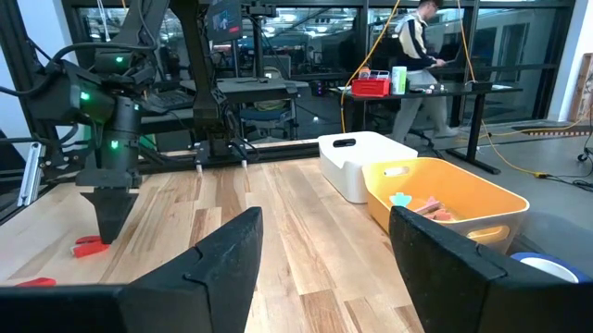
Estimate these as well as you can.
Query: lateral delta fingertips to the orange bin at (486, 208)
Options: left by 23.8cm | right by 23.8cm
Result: right by 23.8cm
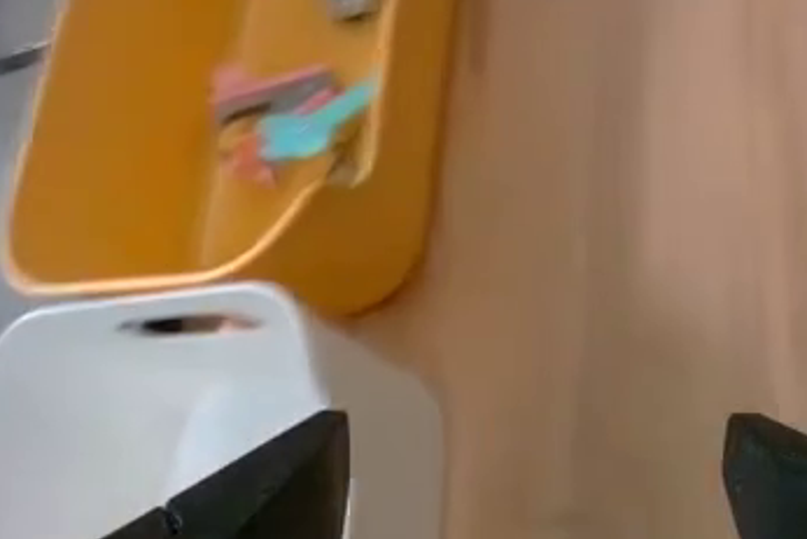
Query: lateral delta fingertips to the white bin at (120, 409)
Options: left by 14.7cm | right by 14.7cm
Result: left by 14.7cm
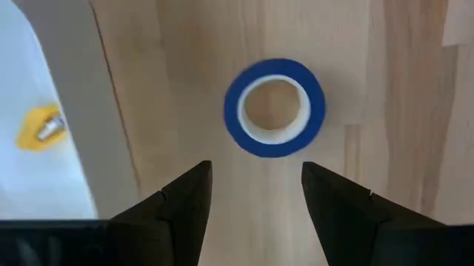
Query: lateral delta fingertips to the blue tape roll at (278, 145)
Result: Right by 1.5cm.
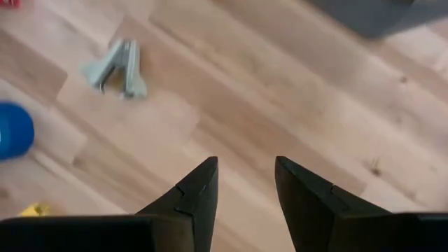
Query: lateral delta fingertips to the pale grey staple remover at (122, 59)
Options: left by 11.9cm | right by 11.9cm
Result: left by 11.9cm
